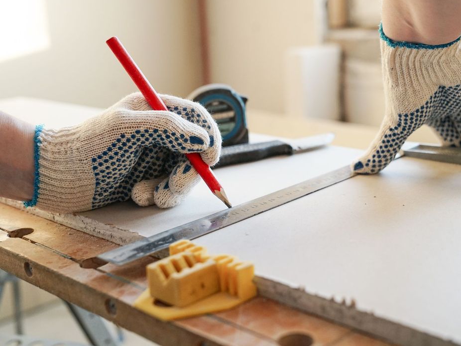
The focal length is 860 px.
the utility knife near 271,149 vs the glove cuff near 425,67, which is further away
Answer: The utility knife.
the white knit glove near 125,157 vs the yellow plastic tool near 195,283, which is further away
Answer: The white knit glove.
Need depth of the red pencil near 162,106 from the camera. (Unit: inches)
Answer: Around 29 inches.
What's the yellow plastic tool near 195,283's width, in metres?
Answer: Around 0.05 metres.
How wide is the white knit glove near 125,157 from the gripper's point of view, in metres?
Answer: Around 0.09 metres.
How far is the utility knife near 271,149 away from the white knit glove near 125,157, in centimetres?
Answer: Around 22 centimetres.
